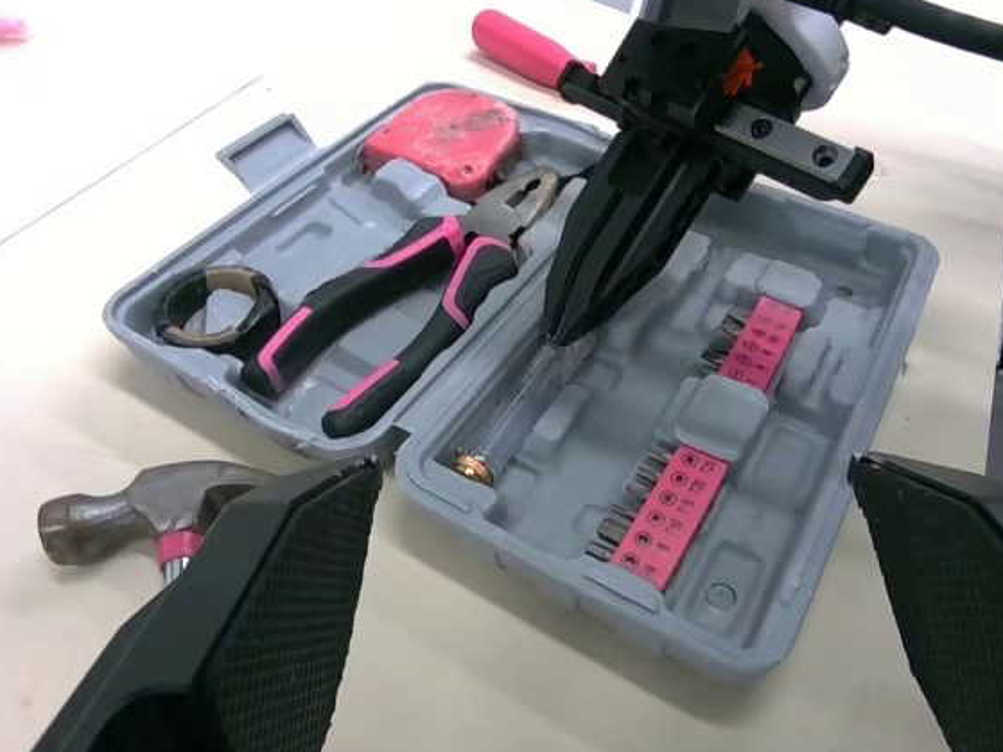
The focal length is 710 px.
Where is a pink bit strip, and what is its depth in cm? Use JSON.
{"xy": [666, 524], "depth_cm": 19.2}
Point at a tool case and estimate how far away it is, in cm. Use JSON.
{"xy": [858, 275], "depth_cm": 27.4}
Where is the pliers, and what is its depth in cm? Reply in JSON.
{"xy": [476, 246], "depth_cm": 26.2}
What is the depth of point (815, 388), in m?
0.227
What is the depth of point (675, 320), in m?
0.251
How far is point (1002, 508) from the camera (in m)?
0.072
